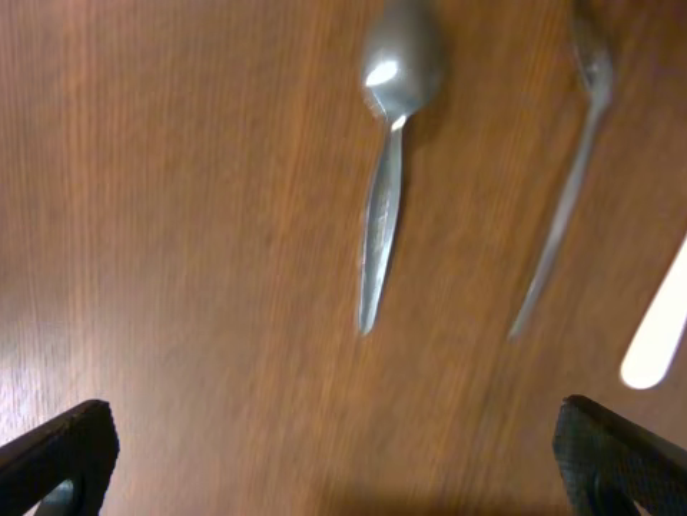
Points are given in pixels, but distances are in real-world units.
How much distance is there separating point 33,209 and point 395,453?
0.187m

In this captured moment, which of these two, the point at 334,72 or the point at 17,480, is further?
the point at 334,72

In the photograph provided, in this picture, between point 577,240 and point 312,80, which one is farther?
point 577,240

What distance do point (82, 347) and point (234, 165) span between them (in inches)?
3.78

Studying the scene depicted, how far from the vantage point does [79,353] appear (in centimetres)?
18.5

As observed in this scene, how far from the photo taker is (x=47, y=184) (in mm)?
165

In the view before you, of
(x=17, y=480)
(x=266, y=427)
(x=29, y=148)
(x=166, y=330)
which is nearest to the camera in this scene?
(x=17, y=480)

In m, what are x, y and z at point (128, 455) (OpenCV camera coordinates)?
(-0.095, 0.087, 0.202)

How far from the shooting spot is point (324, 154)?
0.177 metres

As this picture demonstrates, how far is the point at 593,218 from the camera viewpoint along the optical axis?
20.3 cm

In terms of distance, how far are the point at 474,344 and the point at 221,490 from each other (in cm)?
13.6

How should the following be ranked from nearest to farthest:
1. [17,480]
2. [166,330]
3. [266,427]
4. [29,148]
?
1. [17,480]
2. [29,148]
3. [166,330]
4. [266,427]

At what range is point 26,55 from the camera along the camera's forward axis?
0.502 feet

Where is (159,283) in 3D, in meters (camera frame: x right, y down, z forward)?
(-0.072, 0.010, 0.182)

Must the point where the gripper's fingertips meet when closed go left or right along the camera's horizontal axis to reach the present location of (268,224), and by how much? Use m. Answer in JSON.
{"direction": "left", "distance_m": 0.028}

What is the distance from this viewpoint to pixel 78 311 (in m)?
0.180

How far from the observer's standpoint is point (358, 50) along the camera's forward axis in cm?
16.9

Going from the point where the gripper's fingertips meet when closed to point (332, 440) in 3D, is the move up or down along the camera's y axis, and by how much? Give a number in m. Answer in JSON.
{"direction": "down", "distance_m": 0.051}

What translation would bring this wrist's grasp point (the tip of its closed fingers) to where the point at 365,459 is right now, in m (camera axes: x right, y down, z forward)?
(0.012, 0.062, 0.127)

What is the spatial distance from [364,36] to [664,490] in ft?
0.514

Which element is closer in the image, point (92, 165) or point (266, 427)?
point (92, 165)

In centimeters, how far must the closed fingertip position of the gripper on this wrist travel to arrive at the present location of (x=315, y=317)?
10.2

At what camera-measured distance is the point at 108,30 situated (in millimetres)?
155

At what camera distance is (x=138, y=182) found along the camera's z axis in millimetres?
170

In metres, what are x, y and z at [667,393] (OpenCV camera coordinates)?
(0.168, 0.070, 0.239)

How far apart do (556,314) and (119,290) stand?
18.9 centimetres

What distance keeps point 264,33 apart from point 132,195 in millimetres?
75
